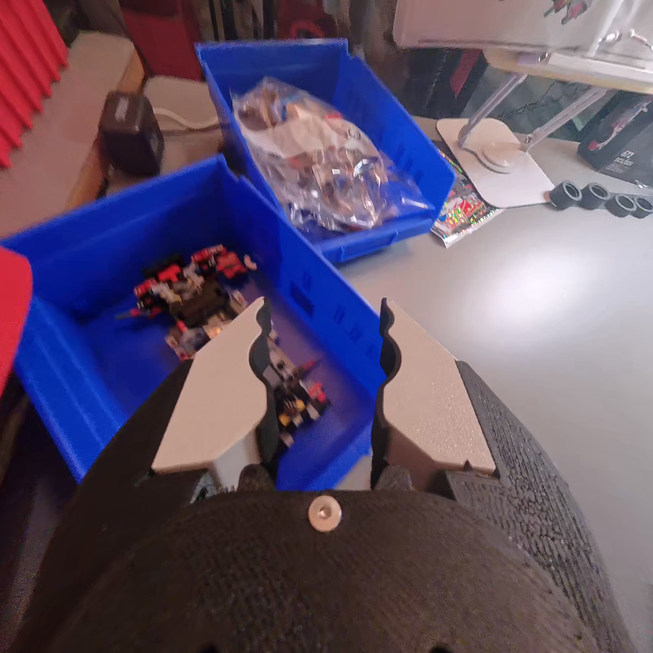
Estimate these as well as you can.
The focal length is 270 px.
The difference in camera distance, the spot at (618, 281) minus the spot at (134, 123), is 109 millimetres.
Of the spot at (78, 438) and the spot at (467, 202), the one with the larger depth is the spot at (467, 202).
The depth of the spot at (148, 310) is 279 millimetres.
Comparing the spot at (334, 295) with the spot at (586, 294), the nearer to the camera is the spot at (334, 295).
The direct distance between the spot at (148, 310) and the spot at (618, 281) works out to 661 millimetres.
